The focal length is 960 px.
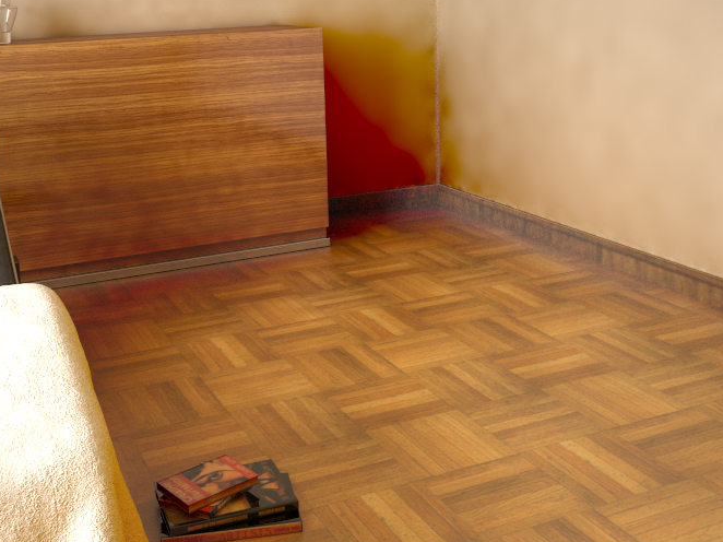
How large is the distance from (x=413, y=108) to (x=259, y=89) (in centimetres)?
105

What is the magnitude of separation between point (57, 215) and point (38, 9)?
2.82ft

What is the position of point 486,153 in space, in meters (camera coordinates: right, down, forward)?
(0.55, -0.52, 4.27)

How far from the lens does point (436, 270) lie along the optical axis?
366cm

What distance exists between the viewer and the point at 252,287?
11.5ft

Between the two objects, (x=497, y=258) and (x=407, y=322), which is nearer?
(x=407, y=322)

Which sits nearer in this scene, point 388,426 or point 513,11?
point 388,426

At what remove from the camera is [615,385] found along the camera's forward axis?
266 centimetres

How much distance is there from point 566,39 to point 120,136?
1722 millimetres

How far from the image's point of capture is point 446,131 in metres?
4.53

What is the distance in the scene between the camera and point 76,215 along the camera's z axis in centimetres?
348

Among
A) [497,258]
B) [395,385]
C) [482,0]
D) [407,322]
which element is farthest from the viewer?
[482,0]

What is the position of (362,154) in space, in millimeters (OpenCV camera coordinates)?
(3, -537, 4445)

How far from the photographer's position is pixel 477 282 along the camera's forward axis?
11.5 feet

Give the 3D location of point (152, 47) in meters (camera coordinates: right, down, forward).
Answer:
(-0.77, -0.82, 3.44)

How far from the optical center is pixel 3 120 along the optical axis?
3.28 metres

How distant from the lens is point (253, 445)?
2.35 metres

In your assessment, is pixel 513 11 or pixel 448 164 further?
pixel 448 164

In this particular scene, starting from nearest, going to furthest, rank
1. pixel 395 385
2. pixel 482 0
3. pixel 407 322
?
pixel 395 385, pixel 407 322, pixel 482 0

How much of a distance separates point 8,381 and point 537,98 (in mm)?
2745

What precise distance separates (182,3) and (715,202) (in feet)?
7.20

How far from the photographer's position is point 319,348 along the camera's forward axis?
2935mm

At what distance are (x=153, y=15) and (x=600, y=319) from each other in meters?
2.12
